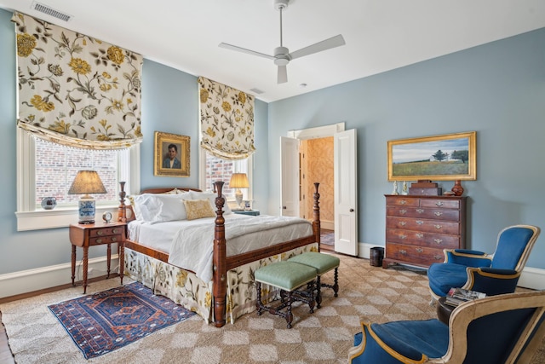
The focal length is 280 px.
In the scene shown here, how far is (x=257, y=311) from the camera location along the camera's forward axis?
2.80 meters

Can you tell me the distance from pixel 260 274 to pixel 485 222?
3.26 meters

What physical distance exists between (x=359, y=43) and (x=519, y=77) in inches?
81.8

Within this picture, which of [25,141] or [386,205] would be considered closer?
[25,141]

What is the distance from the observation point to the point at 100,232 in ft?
11.0

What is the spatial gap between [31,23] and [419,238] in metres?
5.61

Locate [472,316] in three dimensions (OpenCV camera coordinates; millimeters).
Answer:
(714, 481, 1003)

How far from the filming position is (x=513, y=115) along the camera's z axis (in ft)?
12.0

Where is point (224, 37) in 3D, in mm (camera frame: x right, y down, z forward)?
(-630, -1885, 3674)

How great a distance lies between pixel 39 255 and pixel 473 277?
14.9 ft

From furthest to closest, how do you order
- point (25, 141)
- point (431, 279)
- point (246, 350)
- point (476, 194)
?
1. point (476, 194)
2. point (25, 141)
3. point (431, 279)
4. point (246, 350)

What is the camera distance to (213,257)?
2.57 metres

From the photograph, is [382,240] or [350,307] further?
[382,240]

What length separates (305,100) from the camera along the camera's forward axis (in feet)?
19.2

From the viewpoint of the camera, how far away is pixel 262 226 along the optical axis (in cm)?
311

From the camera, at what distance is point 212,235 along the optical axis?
2.73m

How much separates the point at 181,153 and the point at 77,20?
219cm

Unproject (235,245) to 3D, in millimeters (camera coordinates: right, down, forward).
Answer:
(-364, 628, 2760)

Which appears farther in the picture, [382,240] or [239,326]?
[382,240]

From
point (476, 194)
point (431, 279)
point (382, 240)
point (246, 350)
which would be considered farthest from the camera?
point (382, 240)

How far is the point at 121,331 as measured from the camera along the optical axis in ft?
8.09

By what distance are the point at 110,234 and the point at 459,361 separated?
360 centimetres

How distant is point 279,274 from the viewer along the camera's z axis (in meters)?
2.56
